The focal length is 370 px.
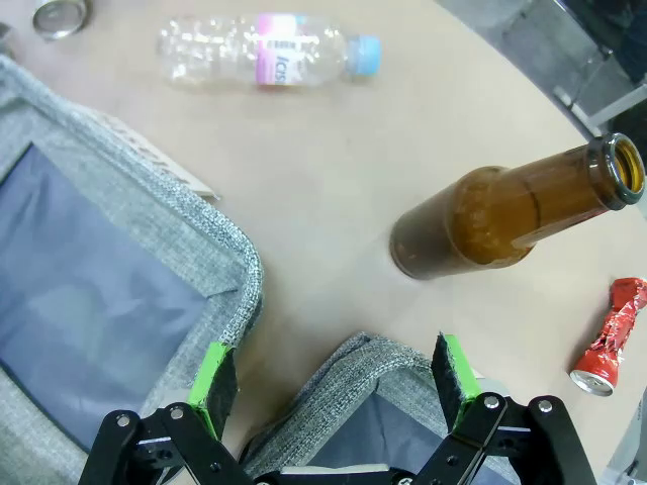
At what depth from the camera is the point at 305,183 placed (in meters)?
0.273

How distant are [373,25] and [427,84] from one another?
7.8 cm

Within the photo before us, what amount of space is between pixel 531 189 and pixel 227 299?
19.3 cm

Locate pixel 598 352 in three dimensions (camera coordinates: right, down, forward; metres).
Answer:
(0.258, 0.096, 0.268)

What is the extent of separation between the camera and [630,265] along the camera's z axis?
32.0 centimetres

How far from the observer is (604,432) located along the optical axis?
0.954ft

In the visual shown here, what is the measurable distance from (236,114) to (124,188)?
103 millimetres

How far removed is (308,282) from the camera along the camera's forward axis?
0.264 metres

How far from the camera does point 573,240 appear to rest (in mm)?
307

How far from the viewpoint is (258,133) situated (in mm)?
272

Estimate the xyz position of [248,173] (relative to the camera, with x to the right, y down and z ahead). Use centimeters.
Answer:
(-5.7, -5.7, 26.7)

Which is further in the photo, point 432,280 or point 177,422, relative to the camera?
point 432,280

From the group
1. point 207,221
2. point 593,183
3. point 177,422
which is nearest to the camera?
point 177,422

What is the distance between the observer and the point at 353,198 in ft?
0.908

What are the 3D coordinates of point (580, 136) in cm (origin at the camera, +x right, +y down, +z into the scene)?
(28.9, -12.7, 32.9)

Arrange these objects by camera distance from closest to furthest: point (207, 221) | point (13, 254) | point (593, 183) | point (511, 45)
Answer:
point (593, 183) < point (207, 221) < point (13, 254) < point (511, 45)

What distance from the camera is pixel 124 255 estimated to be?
0.792 feet

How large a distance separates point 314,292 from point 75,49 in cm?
32.2

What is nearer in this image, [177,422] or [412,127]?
[177,422]

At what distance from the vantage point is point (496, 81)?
1.038ft

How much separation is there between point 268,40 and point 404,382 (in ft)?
0.856

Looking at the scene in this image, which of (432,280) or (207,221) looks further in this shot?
(432,280)

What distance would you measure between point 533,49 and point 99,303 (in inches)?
73.13
